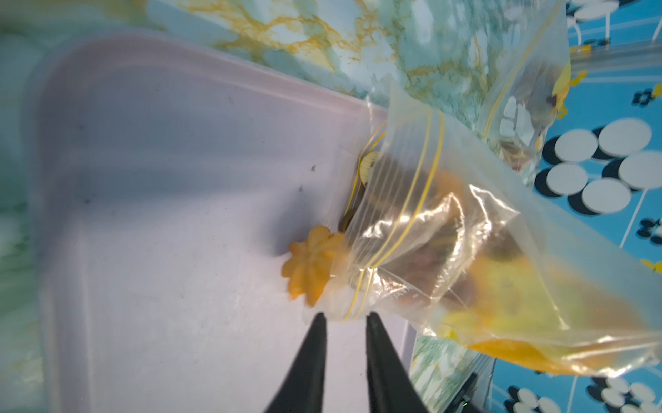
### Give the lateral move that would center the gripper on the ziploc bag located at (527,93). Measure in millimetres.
266 millimetres right.

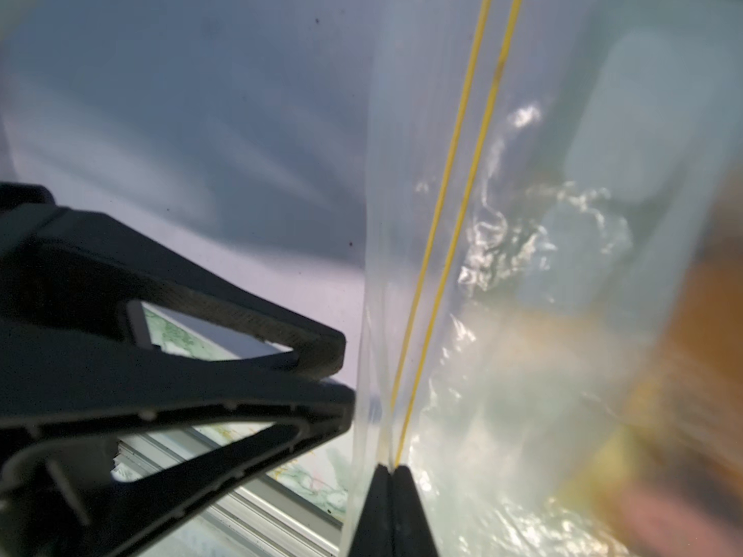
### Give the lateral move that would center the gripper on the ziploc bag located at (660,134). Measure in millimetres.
71 millimetres right.

